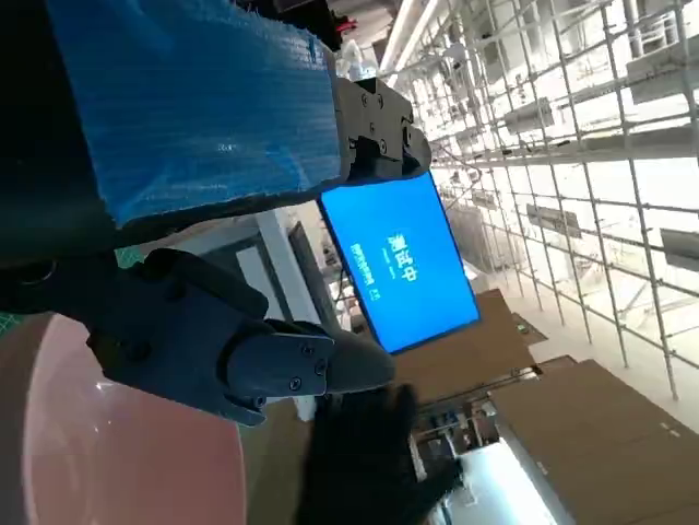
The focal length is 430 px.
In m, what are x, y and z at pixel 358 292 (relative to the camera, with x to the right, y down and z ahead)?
(0.033, 0.084, 1.332)

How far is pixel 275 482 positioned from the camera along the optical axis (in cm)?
265.2

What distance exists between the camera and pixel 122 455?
0.30 m

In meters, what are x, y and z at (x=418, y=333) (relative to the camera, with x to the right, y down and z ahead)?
(0.225, 0.215, 1.364)

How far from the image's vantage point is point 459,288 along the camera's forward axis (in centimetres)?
136.1

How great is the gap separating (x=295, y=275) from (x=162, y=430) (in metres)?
0.81

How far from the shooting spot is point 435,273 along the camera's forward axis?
4.421 feet

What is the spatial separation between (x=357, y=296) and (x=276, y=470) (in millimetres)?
1913

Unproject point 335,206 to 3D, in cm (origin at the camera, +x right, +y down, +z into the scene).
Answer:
(-3.7, -17.7, 129.1)

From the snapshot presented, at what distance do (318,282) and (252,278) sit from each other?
0.24 m

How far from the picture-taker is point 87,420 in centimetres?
28.6

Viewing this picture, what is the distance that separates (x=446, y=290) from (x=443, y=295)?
0.02 m

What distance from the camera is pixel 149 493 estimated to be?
0.30m

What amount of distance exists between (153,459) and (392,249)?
3.491 ft

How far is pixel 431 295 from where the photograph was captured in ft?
4.45

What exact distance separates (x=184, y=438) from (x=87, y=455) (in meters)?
0.07

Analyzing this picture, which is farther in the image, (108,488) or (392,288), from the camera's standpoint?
(392,288)

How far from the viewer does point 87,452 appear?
281 mm

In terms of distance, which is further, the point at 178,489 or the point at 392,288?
the point at 392,288

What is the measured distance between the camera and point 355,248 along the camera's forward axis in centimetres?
131.3
